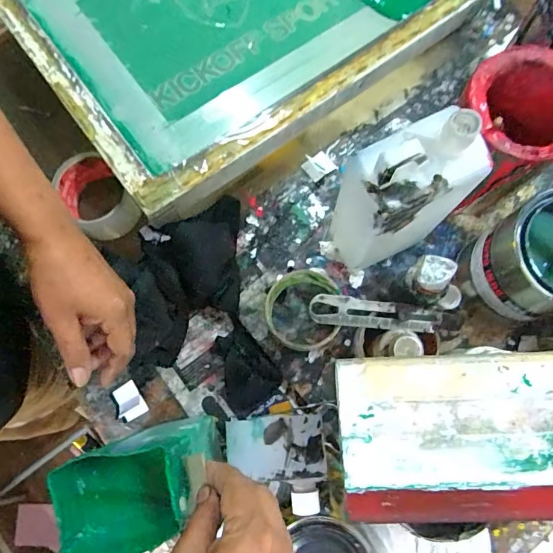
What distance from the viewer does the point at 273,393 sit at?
491mm

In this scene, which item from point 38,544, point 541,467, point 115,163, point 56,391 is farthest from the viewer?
point 38,544

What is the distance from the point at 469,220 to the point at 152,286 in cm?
37.9

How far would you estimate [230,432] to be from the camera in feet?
1.33

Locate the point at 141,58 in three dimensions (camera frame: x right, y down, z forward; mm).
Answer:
(-167, -268, 547)

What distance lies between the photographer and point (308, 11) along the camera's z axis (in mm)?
579

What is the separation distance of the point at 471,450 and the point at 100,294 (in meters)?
0.33

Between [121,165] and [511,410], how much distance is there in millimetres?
430

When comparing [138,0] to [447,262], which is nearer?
[447,262]

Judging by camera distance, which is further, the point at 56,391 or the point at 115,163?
the point at 56,391

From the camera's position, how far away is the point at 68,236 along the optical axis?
1.260 ft

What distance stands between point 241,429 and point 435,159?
286mm

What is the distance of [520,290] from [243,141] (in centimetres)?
31.8

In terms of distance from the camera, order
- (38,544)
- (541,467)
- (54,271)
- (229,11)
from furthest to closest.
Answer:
(38,544) → (229,11) → (54,271) → (541,467)

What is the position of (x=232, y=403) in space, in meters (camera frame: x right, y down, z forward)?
(-0.050, 0.146, 0.492)

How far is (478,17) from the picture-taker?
1.802 feet

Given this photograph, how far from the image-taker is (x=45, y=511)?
123.8 centimetres

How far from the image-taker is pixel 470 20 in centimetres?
54.3

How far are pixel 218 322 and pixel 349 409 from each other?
0.758ft

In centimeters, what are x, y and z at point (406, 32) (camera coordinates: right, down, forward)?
(15.4, -28.7, 52.1)

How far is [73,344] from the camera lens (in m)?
0.39

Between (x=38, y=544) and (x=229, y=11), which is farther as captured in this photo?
(x=38, y=544)

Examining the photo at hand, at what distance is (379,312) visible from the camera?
1.456ft
